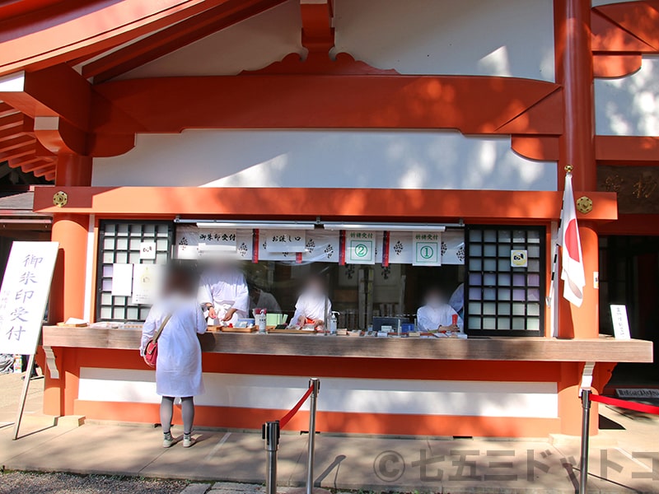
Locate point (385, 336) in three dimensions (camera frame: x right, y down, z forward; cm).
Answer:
(66, 106, 601)

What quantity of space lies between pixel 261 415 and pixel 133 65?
4701 mm

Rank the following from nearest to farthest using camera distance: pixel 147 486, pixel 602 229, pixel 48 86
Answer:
1. pixel 147 486
2. pixel 48 86
3. pixel 602 229

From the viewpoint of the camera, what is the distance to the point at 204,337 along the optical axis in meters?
5.96

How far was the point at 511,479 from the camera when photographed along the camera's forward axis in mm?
4847

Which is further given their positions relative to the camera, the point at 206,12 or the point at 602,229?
the point at 602,229

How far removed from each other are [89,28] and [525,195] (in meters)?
4.94

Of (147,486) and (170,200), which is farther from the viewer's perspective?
(170,200)

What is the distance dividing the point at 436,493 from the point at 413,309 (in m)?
2.66

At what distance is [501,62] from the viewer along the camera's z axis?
20.4 ft

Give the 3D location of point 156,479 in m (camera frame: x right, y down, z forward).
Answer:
(-1.67, 2.25, 4.96)

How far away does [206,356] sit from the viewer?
6.28m

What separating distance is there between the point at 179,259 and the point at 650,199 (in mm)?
7487

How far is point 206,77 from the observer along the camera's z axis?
6413 mm

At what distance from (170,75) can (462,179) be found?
12.9 ft

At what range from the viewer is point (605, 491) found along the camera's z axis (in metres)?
4.66

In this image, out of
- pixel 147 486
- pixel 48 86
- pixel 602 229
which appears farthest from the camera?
pixel 602 229

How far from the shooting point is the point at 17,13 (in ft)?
16.4

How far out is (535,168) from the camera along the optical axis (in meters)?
6.05

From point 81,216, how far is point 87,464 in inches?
118

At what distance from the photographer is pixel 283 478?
4.84 m

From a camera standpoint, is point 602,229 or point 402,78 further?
point 602,229

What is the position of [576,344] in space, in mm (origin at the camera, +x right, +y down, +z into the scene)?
(2755, 1090, 5593)
